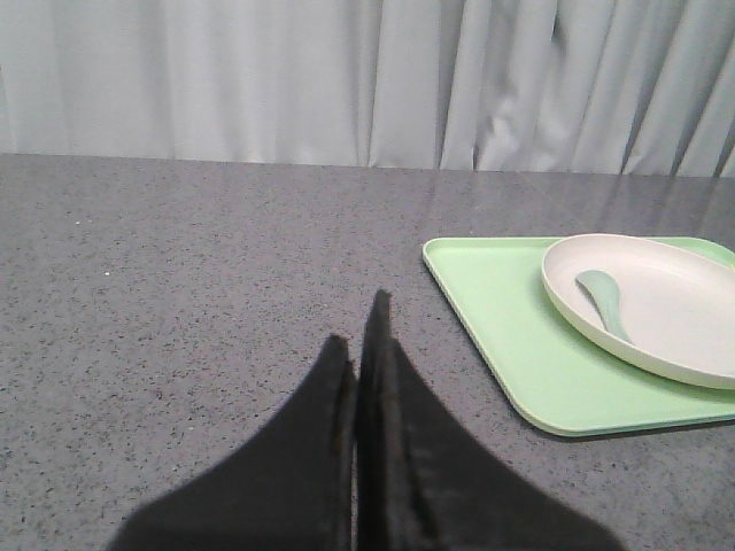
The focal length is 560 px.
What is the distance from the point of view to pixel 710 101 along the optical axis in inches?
34.74

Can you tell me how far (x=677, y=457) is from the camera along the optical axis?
380 millimetres

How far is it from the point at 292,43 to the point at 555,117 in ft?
1.32

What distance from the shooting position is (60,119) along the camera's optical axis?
0.69 meters

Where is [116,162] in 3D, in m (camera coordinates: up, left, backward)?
(0.109, 0.315, -0.709)

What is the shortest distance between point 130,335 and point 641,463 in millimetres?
368

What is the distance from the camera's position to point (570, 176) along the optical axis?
2.867ft

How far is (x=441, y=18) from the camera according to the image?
0.72m

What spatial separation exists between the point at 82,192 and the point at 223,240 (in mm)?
185

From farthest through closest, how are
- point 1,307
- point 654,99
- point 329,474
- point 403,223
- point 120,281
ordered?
point 654,99, point 403,223, point 120,281, point 1,307, point 329,474

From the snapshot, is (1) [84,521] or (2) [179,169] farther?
(2) [179,169]

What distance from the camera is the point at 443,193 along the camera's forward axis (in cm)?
75.0

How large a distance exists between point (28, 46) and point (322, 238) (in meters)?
0.40

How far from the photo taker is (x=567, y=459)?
367mm

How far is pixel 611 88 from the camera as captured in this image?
33.12 inches

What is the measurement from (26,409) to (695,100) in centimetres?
94.5

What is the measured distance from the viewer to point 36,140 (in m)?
0.69

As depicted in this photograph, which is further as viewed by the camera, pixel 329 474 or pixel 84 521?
pixel 84 521

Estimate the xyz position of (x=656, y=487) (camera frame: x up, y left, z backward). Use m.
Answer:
(-0.149, -0.181, -0.356)

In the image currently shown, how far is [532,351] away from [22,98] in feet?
2.07

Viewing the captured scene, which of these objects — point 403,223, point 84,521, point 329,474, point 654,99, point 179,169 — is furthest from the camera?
point 654,99

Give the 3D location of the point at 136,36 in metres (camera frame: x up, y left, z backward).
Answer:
(0.248, 0.270, -0.659)

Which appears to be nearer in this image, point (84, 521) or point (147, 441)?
point (84, 521)
